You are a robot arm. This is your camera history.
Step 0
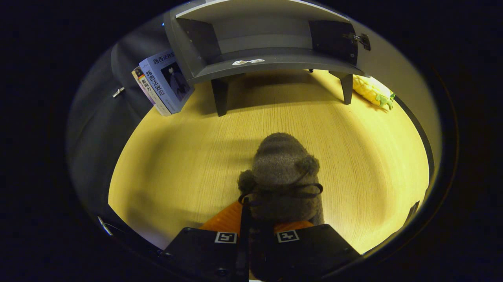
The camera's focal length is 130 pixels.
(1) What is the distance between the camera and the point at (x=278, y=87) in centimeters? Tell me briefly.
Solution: About 32.6 centimeters.
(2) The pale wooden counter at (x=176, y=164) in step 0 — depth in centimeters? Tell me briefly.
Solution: Somewhere near 23.6 centimeters.
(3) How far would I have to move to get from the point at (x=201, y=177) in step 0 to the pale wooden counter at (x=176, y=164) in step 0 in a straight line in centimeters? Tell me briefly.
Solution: Close to 7.5 centimeters.
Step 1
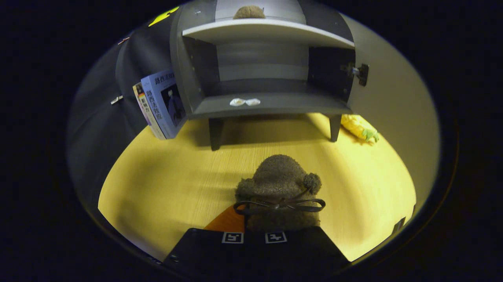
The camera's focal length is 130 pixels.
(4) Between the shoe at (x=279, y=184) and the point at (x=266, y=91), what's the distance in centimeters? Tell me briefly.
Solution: Estimated: 26.0 centimeters.
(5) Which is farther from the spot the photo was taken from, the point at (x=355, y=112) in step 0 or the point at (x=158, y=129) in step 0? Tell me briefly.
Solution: The point at (x=158, y=129) in step 0 sits farther back.
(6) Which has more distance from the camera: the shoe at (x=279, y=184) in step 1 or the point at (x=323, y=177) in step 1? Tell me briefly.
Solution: That would be the point at (x=323, y=177) in step 1.
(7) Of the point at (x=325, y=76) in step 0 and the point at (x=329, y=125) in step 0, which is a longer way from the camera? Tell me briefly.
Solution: The point at (x=325, y=76) in step 0 is more distant.
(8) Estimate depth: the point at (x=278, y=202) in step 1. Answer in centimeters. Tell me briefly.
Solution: Around 9.7 centimeters.
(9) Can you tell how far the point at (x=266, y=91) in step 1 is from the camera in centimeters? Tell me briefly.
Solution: About 28.8 centimeters.
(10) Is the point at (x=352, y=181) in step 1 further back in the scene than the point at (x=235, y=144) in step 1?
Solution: no
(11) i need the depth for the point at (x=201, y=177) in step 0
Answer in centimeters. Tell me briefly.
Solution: The depth is 21.3 centimeters.
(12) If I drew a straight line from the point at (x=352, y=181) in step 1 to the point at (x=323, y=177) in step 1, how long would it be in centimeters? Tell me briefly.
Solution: Roughly 7.9 centimeters in a straight line.
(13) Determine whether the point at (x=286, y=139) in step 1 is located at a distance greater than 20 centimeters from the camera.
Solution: yes
